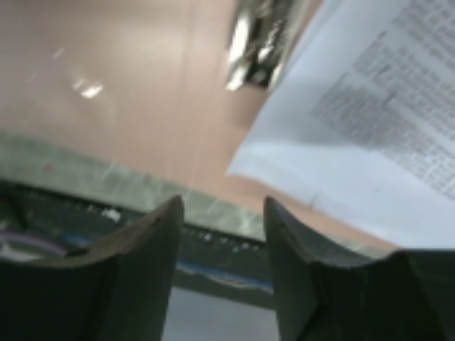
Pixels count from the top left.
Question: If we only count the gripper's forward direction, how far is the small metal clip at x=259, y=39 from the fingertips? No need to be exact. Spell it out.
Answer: seven centimetres

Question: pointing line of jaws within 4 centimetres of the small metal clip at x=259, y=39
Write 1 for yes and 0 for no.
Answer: 0

